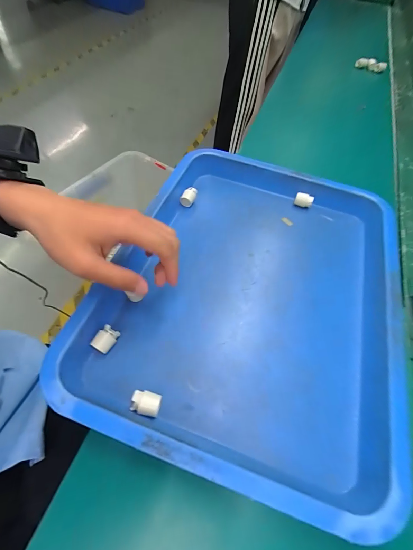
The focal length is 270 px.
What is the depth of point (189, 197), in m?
0.420
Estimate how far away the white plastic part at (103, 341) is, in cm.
29.7
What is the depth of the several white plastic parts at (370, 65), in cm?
78.6
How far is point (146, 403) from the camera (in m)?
0.256
